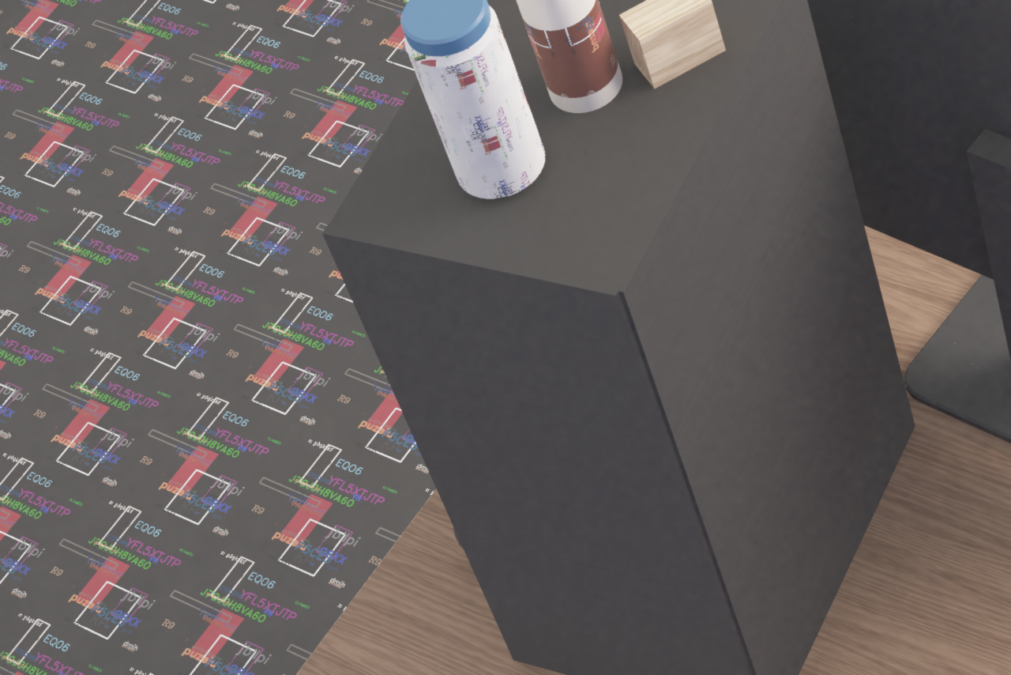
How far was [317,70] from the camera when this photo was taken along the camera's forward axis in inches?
155.96

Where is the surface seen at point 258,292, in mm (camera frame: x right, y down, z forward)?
(-287, -53, 3750)

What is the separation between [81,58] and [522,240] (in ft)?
6.774

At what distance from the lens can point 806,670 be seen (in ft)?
8.125

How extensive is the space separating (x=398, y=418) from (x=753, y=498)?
4.214 feet

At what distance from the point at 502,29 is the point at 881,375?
462 millimetres

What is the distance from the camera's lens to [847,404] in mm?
2454

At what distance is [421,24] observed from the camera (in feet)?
6.699

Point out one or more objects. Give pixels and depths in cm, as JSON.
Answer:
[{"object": "block", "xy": [671, 36], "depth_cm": 214.8}]

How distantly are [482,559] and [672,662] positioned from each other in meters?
0.163

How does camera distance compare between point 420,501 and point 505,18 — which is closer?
point 505,18

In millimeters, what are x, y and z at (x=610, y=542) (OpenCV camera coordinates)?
(76, 148, 2327)

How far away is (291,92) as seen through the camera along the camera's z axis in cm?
394.8

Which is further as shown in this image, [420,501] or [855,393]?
[420,501]

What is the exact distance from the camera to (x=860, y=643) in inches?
97.62

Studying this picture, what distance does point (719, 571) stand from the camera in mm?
2298

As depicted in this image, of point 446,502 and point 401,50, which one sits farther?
point 401,50

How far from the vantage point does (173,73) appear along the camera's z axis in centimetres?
402.3
